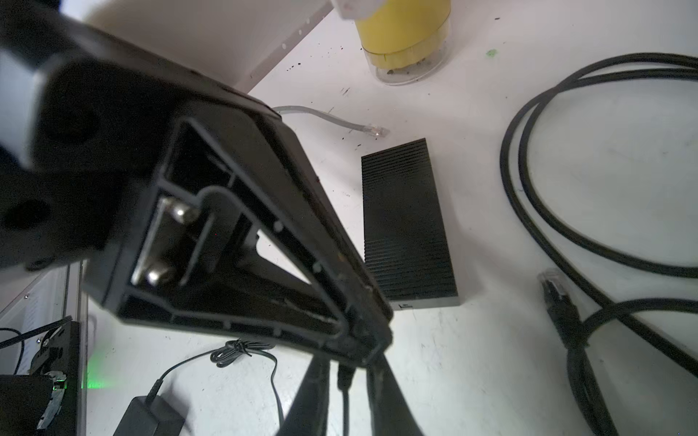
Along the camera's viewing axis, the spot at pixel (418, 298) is 6.8 inches out.
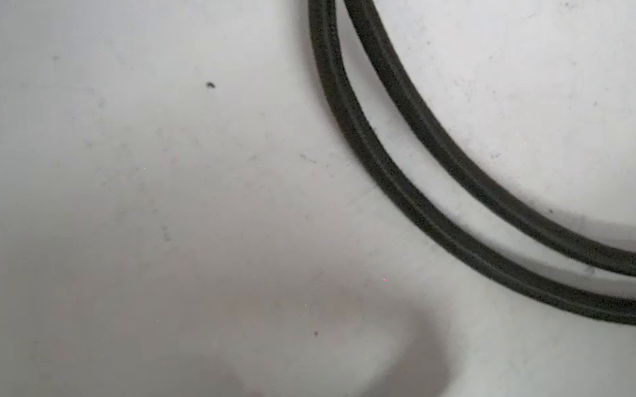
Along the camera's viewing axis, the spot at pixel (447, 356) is 4.3 inches out.
